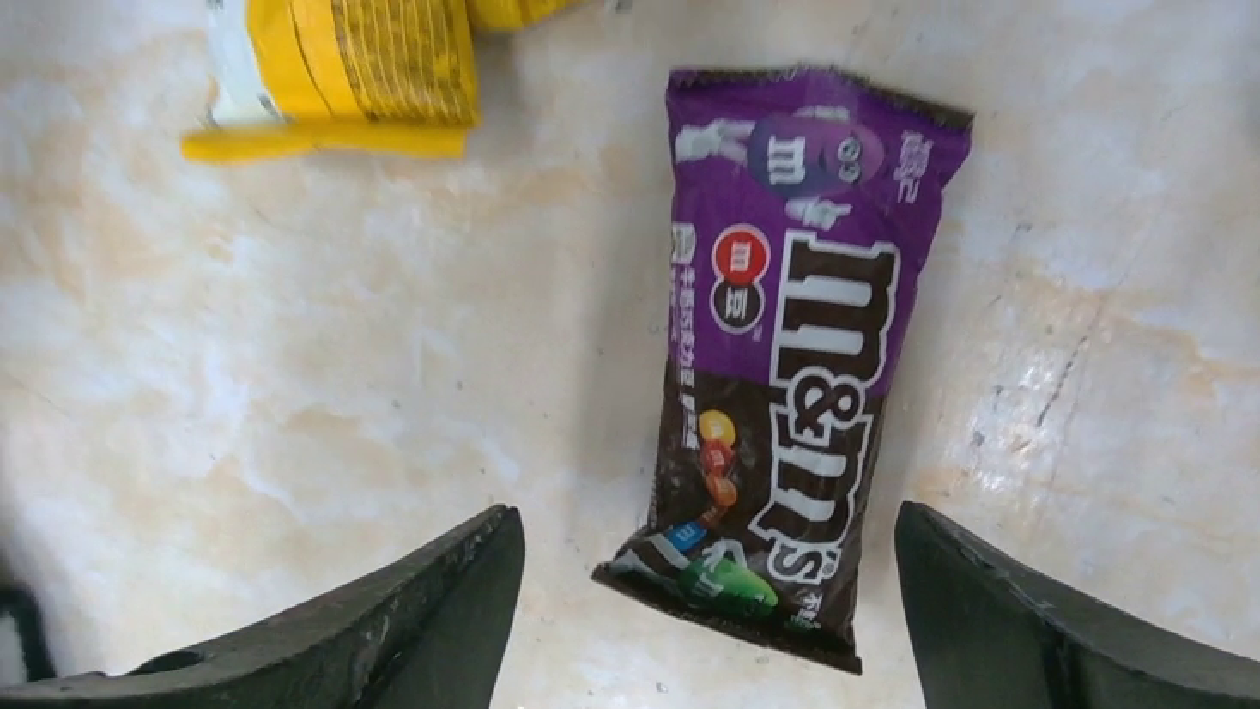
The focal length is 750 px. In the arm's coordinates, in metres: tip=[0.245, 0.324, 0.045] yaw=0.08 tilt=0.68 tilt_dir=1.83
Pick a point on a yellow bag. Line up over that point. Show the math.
Yellow bag: at (345, 72)
Going straight down, the gripper lands at: (711, 513)
Offset right in the image ≈ -0.068 m
Offset up in the image ≈ 0.086 m
Image right, in the arm's axes = (cos(yaw), sin(yaw)) = (cos(0.08), sin(0.08)) = (0.997, 0.080)
Image up, in the arm's axes = (-sin(yaw), cos(yaw)) = (-0.080, 0.997)
Move = offset right × image right + offset up × image up = -0.068 × (0.997, 0.080) + 0.086 × (-0.080, 0.997) = (-0.075, 0.080) m
Goal = tip + move = (0.245, 0.324) + (-0.075, 0.080) = (0.170, 0.404) m
Distance to move = √((-0.075)² + 0.080²) = 0.110 m
Lined up already (within 0.02 m)? 0.110 ≥ 0.02, so no
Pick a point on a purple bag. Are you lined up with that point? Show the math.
Purple bag: at (816, 155)
Going straight down, the gripper lands at: (711, 513)
Offset right in the image ≈ 0.020 m
Offset up in the image ≈ 0.070 m
Image right, in the arm's axes = (cos(yaw), sin(yaw)) = (cos(0.08), sin(0.08)) = (0.997, 0.080)
Image up, in the arm's axes = (-sin(yaw), cos(yaw)) = (-0.080, 0.997)
Move = offset right × image right + offset up × image up = 0.020 × (0.997, 0.080) + 0.070 × (-0.080, 0.997) = (0.014, 0.071) m
Goal = tip + move = (0.245, 0.324) + (0.014, 0.071) = (0.259, 0.395) m
Distance to move = √(0.014² + 0.071²) = 0.072 m
Lined up (within 0.02 m)? 0.072 ≥ 0.02, so no
